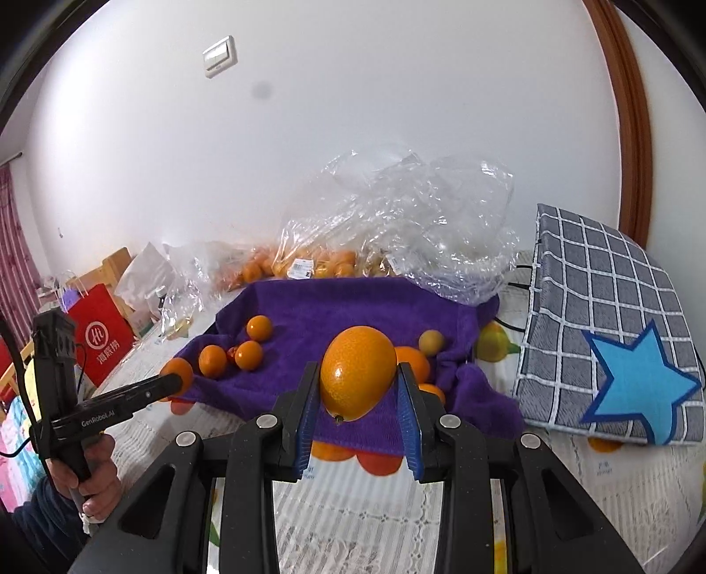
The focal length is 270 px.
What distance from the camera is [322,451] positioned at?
0.206 meters

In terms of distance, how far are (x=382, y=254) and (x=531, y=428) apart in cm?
30.7

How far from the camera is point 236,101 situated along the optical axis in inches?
16.61

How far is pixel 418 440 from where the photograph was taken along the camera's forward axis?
7.3 cm

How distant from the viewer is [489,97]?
0.326 m

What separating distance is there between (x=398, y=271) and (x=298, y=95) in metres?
0.390

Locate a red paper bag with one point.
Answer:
[99, 340]

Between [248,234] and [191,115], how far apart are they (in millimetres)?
357

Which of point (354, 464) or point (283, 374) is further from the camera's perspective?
point (283, 374)

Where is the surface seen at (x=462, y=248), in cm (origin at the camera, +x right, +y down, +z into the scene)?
(13.3, -6.7, 32.6)

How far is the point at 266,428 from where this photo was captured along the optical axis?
7.4cm

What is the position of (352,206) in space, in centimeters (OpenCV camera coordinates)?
(-1.0, -16.4, 45.4)

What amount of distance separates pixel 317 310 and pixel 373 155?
294 mm

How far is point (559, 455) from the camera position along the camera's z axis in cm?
14.4

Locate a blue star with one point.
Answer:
(638, 379)

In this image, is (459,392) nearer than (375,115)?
Yes

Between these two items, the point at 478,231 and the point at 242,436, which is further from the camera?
the point at 478,231

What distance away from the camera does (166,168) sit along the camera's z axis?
54.5 cm

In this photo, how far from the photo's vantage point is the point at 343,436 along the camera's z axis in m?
0.202
